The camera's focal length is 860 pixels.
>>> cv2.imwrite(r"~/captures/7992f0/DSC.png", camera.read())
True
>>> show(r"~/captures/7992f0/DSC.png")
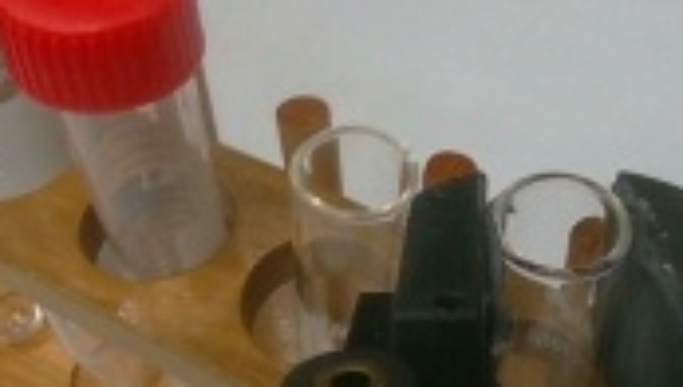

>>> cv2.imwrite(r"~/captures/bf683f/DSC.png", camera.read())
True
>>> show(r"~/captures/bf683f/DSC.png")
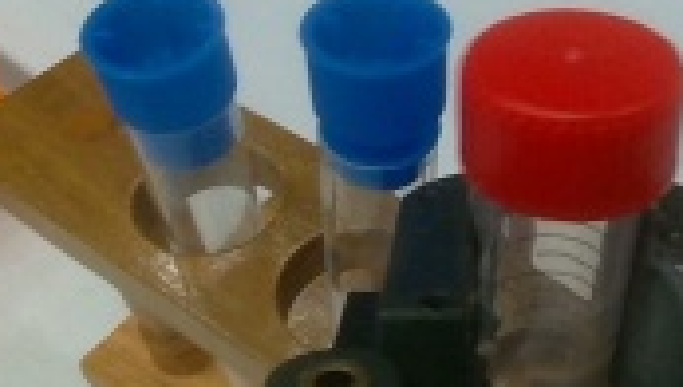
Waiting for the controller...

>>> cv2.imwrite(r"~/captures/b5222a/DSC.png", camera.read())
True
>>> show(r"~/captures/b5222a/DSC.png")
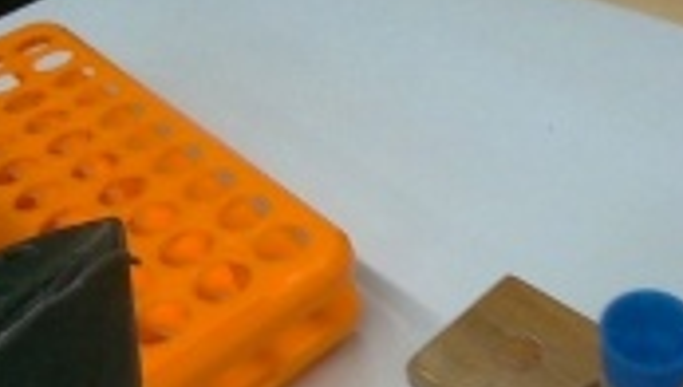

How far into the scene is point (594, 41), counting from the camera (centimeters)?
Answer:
approximately 42.4 cm
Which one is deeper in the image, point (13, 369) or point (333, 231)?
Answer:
point (333, 231)
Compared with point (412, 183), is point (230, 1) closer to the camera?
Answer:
nope
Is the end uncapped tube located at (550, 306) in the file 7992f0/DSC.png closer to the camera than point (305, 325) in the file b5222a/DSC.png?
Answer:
yep
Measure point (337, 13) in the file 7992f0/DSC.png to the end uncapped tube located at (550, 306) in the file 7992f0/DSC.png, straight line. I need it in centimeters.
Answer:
approximately 23.5 cm
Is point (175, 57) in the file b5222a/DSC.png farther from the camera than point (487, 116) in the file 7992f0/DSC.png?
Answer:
yep
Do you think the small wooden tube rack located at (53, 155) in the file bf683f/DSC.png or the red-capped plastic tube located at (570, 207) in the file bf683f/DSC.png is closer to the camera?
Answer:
the red-capped plastic tube
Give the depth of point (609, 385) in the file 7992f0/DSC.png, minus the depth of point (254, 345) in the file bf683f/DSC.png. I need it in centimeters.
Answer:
-2.3 cm
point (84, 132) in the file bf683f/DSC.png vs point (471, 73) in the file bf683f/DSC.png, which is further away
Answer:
point (84, 132) in the file bf683f/DSC.png
